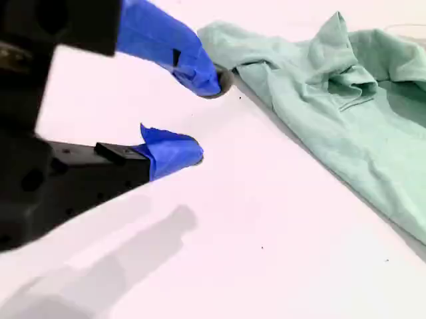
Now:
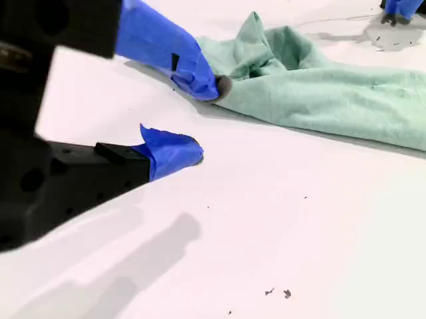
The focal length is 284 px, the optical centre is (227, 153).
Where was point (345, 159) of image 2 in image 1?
out of view
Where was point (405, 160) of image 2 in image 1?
out of view
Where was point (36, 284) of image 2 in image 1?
[78, 302]
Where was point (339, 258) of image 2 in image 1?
out of view
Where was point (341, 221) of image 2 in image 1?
out of view
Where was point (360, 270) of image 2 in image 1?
out of view
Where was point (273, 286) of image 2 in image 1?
out of view
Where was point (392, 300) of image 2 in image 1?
out of view
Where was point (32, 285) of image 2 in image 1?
[75, 303]
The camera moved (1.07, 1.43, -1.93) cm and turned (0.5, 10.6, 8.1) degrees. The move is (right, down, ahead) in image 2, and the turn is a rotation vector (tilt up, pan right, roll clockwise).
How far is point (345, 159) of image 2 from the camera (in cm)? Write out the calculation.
Same point in image 1: out of view, so can't triangulate
Depth by eye ≈ 16.4 cm
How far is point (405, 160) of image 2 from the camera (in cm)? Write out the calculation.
Same point in image 1: out of view, so can't triangulate
Depth by eye ≈ 16.0 cm
